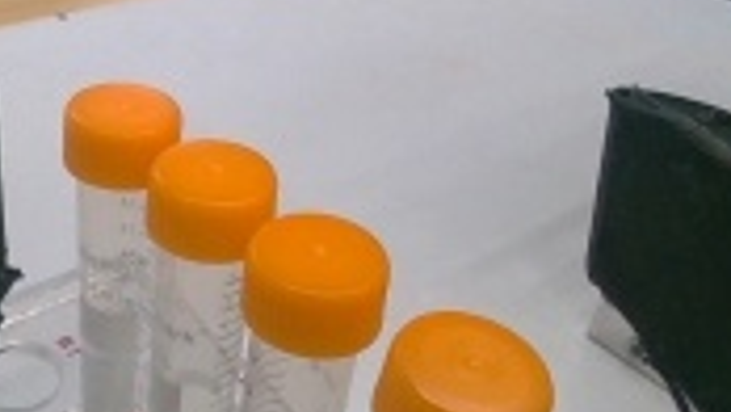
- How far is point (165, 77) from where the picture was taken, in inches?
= 16.1
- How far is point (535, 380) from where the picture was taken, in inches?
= 4.7
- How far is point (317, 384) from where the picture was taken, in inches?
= 5.2
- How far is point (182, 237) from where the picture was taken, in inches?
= 5.5
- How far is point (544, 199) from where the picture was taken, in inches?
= 15.2
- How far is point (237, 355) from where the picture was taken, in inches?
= 6.3
